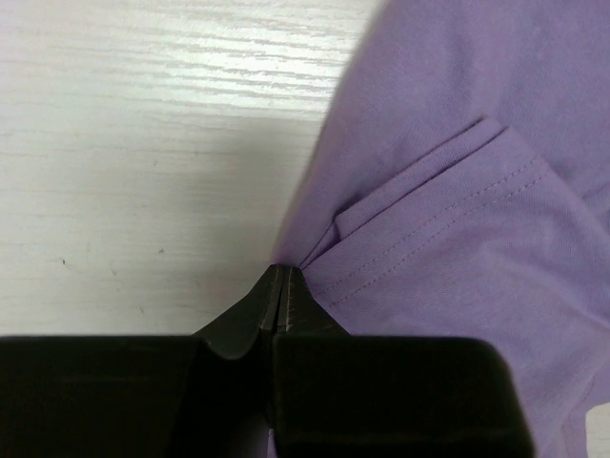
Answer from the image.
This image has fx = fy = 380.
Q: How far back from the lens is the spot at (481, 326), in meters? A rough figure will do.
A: 0.17 meters.
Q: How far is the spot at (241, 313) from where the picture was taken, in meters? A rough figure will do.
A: 0.09 meters.
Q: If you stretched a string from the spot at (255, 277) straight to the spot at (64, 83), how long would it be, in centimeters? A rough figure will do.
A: 9 centimeters.
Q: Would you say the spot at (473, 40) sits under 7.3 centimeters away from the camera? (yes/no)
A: No.
